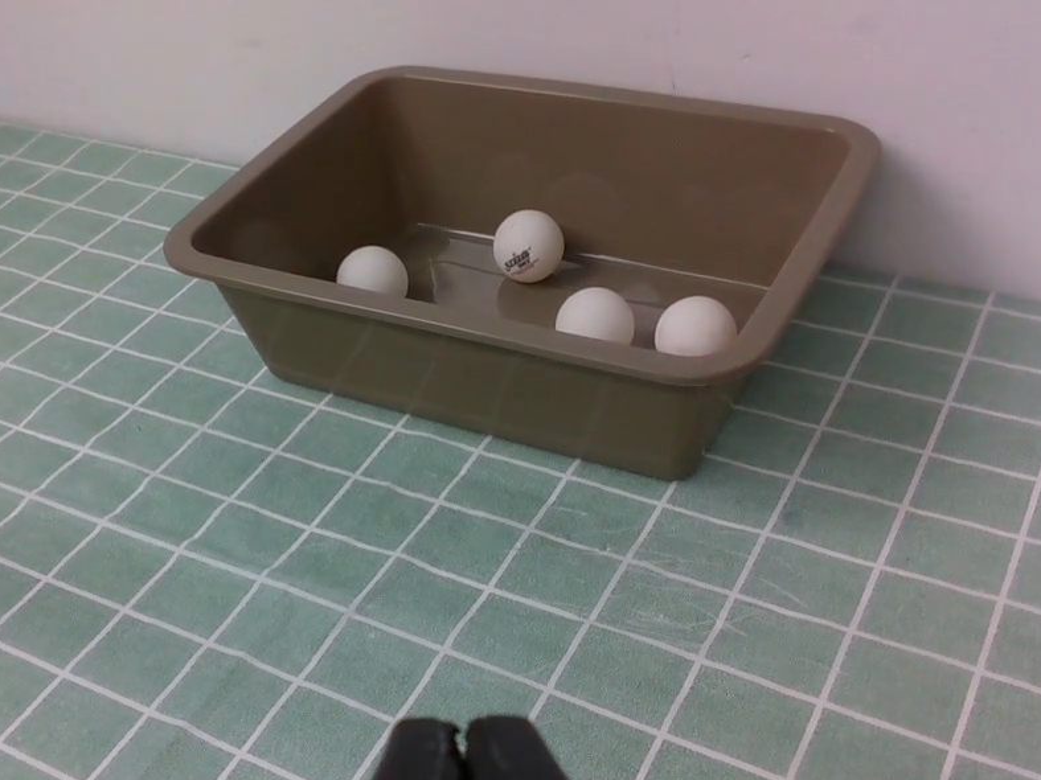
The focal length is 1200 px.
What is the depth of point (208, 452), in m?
0.54
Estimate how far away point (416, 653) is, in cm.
44.5
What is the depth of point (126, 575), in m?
0.48
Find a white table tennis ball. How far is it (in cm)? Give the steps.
Pixel: (529, 233)
Edge pixels: (527, 210), (527, 282)
Span in the image = 282 - 210 = 72 px
Real span ≈ 3.6 cm
Depth = focal length × real span / span in the image = 1200 × 3.6 / 72 = 60.0 cm
